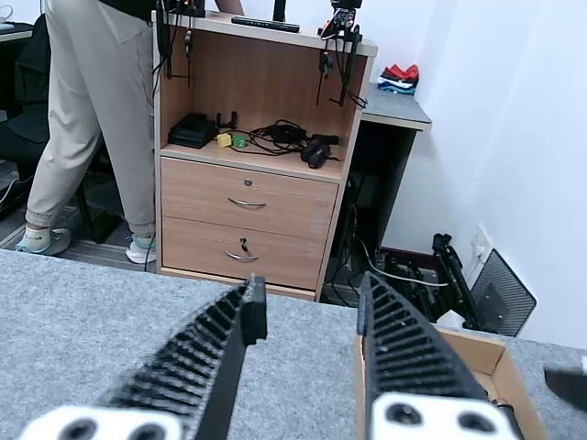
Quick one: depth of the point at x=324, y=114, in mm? 1289 mm
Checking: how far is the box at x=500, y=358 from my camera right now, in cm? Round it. 42 cm
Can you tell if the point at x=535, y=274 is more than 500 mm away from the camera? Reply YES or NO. YES
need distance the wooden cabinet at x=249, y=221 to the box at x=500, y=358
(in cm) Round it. 86 cm
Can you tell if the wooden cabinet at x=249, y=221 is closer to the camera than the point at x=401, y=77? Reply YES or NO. YES
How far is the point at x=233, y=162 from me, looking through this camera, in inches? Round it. 45 in
